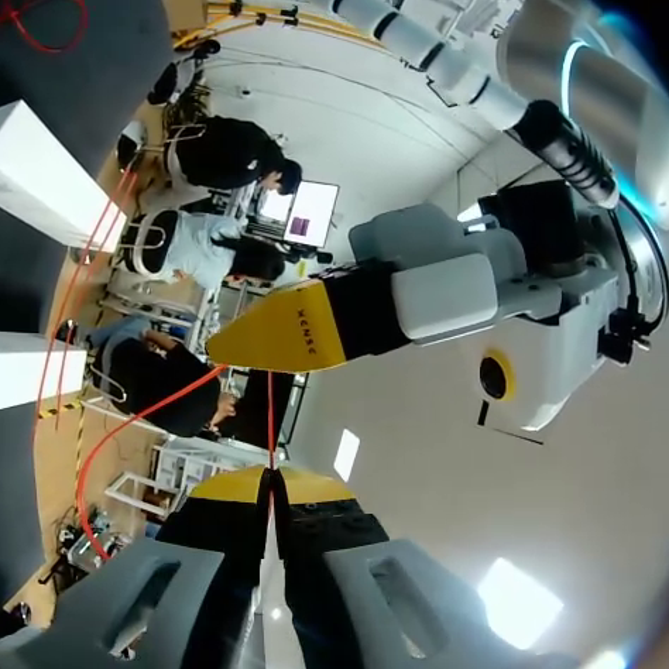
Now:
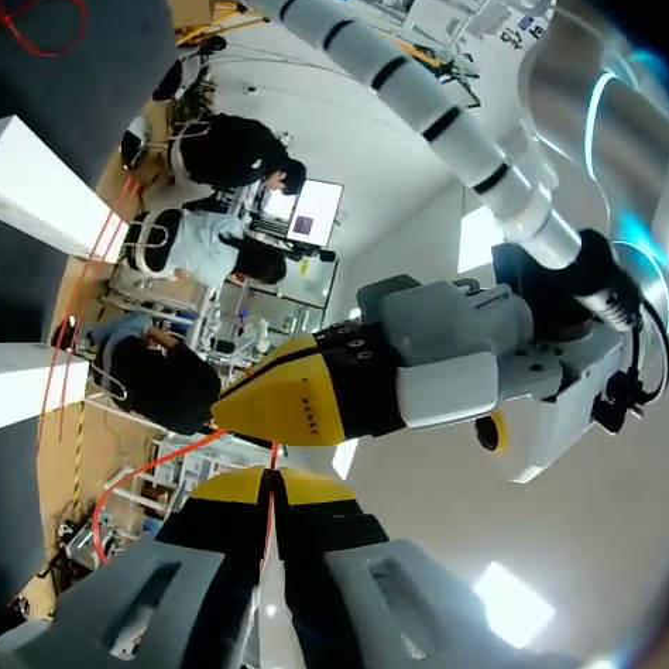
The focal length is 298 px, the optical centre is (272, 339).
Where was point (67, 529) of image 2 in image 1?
[68, 535]
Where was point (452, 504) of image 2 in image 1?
[456, 501]
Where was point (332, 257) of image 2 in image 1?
[329, 259]
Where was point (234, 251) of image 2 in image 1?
[231, 253]
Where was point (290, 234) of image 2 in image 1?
[286, 236]
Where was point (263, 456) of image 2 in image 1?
[263, 458]
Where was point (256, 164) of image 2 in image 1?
[251, 165]
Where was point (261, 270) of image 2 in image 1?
[259, 268]
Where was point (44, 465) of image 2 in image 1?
[44, 469]
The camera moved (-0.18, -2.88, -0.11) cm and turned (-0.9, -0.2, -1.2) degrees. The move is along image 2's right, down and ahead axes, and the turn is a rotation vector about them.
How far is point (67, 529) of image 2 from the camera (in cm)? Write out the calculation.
Same point in image 1: (68, 535)
Lens distortion: too large to triangulate
Depth by eye ≈ 156.2 cm
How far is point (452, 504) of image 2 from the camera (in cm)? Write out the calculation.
Same point in image 1: (456, 501)
Lens distortion: too large to triangulate
Depth by eye ≈ 149.5 cm
